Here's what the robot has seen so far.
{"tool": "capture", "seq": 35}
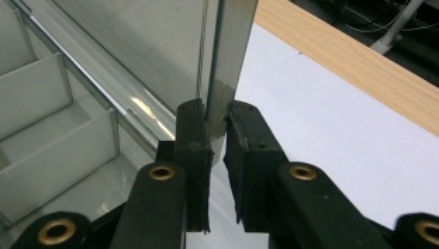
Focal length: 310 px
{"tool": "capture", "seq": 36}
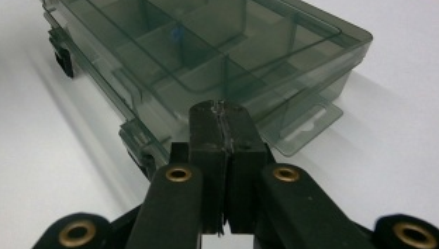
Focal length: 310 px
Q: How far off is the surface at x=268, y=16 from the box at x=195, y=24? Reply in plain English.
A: Straight line: 5.5 centimetres.
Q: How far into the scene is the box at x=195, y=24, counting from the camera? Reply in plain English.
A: It's about 21.1 centimetres away.
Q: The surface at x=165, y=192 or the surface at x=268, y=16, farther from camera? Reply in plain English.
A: the surface at x=268, y=16
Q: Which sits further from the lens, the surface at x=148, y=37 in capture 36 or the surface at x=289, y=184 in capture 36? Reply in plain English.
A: The surface at x=148, y=37 in capture 36 is the farther one.
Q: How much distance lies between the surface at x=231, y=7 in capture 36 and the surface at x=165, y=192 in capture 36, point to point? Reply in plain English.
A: 19.4 centimetres
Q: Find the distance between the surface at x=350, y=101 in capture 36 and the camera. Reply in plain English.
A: Close to 20.9 centimetres.
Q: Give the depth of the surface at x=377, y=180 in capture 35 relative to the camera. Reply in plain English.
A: That's 19.6 centimetres.
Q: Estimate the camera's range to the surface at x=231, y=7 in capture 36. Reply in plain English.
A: Roughly 22.7 centimetres from the viewpoint.
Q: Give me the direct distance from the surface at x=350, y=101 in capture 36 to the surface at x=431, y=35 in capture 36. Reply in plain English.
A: 10.4 centimetres
